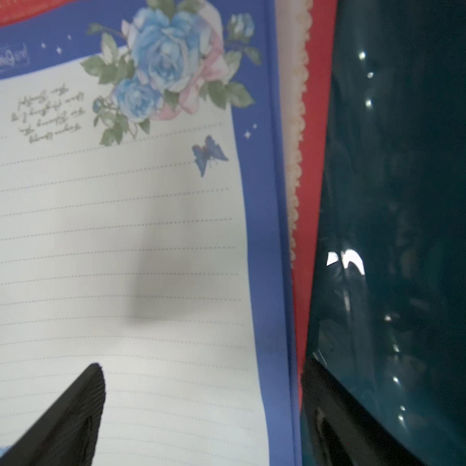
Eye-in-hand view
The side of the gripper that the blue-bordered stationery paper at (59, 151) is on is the left.
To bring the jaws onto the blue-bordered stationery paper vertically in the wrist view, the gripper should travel 3 inches up.
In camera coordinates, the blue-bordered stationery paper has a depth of 4 inches.
